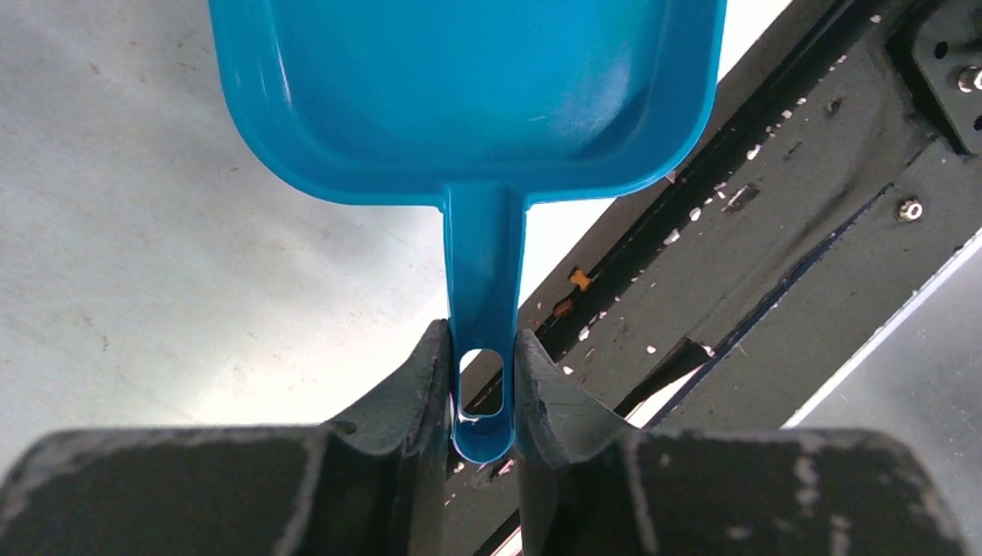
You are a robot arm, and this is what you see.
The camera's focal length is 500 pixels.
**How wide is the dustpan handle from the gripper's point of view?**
0.7 inches

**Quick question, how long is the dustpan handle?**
3.0 inches

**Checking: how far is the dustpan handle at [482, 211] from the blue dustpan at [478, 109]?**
1.1 inches

